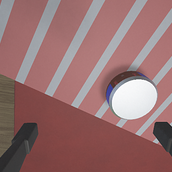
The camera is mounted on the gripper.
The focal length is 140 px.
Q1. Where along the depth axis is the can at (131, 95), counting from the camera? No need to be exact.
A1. 0.23 m

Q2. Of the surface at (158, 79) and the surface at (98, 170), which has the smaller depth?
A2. The surface at (158, 79)

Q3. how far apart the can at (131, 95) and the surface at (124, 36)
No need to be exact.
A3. 0.10 m

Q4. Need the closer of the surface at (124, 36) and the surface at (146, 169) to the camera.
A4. The surface at (124, 36)

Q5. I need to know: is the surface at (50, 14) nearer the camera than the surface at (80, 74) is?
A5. Yes

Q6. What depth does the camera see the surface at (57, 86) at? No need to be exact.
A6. 0.25 m

